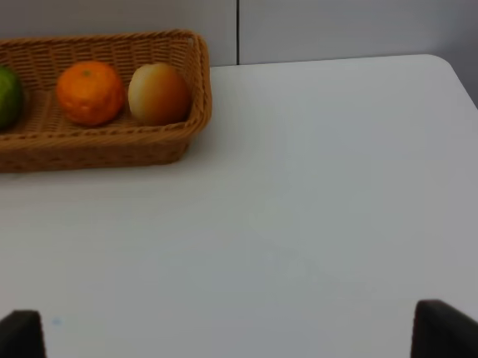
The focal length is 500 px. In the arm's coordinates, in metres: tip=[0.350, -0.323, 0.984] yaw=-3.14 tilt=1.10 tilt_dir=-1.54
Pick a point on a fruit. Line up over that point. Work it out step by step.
Fruit: at (159, 94)
Where the gripper would land: below the image
Gap right in the image ≈ -0.069 m
Gap up in the image ≈ 0.372 m
Image right, in the arm's axes = (cos(yaw), sin(yaw)) = (cos(-3.14), sin(-3.14)) = (-1.000, -0.002)
Image up, in the arm's axes = (-sin(yaw), cos(yaw)) = (0.002, -1.000)
Move = gap right × image right + gap up × image up = -0.069 × (-1.000, -0.002) + 0.372 × (0.002, -1.000) = (0.070, -0.372) m
Target = tip + move = (0.350, -0.323) + (0.070, -0.372) = (0.420, -0.695) m
Distance to move = √(0.070² + (-0.372)²) = 0.379 m
Lined up already (within 0.02 m)? 0.379 ≥ 0.02, so no
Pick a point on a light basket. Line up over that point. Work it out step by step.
Light basket: at (69, 150)
Where the gripper would land: below the image
Gap right in the image ≈ -0.158 m
Gap up in the image ≈ 0.312 m
Image right, in the arm's axes = (cos(yaw), sin(yaw)) = (cos(-3.14), sin(-3.14)) = (-1.000, -0.002)
Image up, in the arm's axes = (-sin(yaw), cos(yaw)) = (0.002, -1.000)
Move = gap right × image right + gap up × image up = -0.158 × (-1.000, -0.002) + 0.312 × (0.002, -1.000) = (0.159, -0.312) m
Target = tip + move = (0.350, -0.323) + (0.159, -0.312) = (0.509, -0.635) m
Distance to move = √(0.159² + (-0.312)²) = 0.350 m
Lined up already (within 0.02 m)? 0.350 ≥ 0.02, so no
